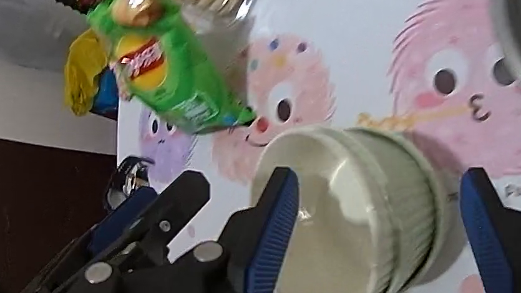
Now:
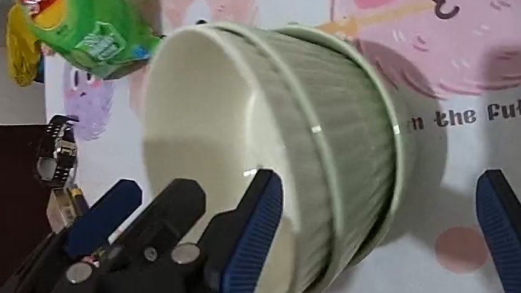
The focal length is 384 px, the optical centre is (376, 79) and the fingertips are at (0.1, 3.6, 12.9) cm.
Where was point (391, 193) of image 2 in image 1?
[430, 248]
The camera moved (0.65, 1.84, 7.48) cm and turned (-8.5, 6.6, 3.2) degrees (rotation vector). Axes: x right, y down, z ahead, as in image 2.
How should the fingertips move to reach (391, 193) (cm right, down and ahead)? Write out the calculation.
Match in image 1: (430, 248)
Lens distortion: too large to triangulate
Depth ≈ 15.1 cm
Right of the camera = (x − centre x) × depth / focal length = (391 − 376) × 15.1 / 384 = 0.6 cm
Down from the camera = (y − centre y) × depth / focal length = (193 − 79) × 15.1 / 384 = 4.5 cm
Offset = (right, down, depth) − fingertips = (0.6, 4.5, 15.1) − (0.1, 3.6, 12.9) = (0.5, 0.9, 2.2) cm
If I closed now, would that point be between the fingertips? no
